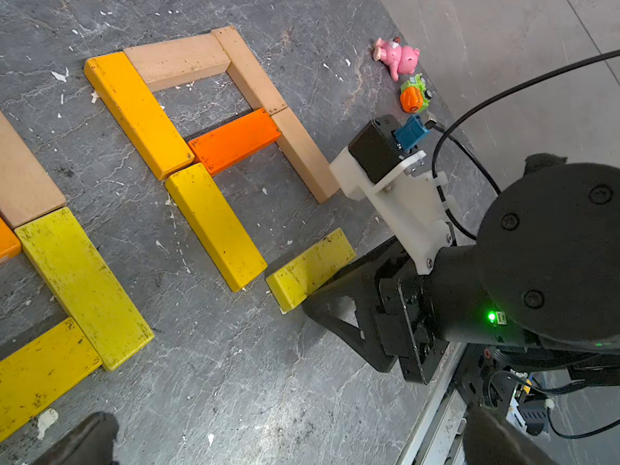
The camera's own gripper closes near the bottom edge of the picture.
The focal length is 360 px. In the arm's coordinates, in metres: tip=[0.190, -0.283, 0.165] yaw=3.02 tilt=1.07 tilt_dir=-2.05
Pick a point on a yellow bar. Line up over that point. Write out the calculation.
Yellow bar: at (65, 257)
Going straight down, the gripper lands at: (152, 441)
Gap right in the image ~ -0.067 m
Gap up in the image ~ 0.086 m
Image right, in the arm's axes = (cos(yaw), sin(yaw)) = (cos(3.02), sin(3.02)) = (-0.993, 0.121)
Image up, in the arm's axes = (-sin(yaw), cos(yaw)) = (-0.121, -0.993)
Move = gap right * image right + gap up * image up = -0.067 * (-0.993, 0.121) + 0.086 * (-0.121, -0.993) = (0.056, -0.094) m
Target = tip + move = (0.190, -0.283) + (0.056, -0.094) = (0.246, -0.377) m
Distance to move = sqrt(0.056**2 + (-0.094)**2) = 0.109 m
Lined up already (within 0.02 m)? 0.109 >= 0.02, so no
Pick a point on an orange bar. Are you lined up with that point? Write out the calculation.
Orange bar: at (245, 135)
Going straight down, the gripper lands at: (152, 441)
Gap right in the image ~ 0.034 m
Gap up in the image ~ 0.214 m
Image right, in the arm's axes = (cos(yaw), sin(yaw)) = (cos(3.02), sin(3.02)) = (-0.993, 0.121)
Image up, in the arm's axes = (-sin(yaw), cos(yaw)) = (-0.121, -0.993)
Move = gap right * image right + gap up * image up = 0.034 * (-0.993, 0.121) + 0.214 * (-0.121, -0.993) = (-0.060, -0.208) m
Target = tip + move = (0.190, -0.283) + (-0.060, -0.208) = (0.130, -0.491) m
Distance to move = sqrt((-0.060)**2 + (-0.208)**2) = 0.216 m
Lined up (within 0.02 m)? 0.216 >= 0.02, so no
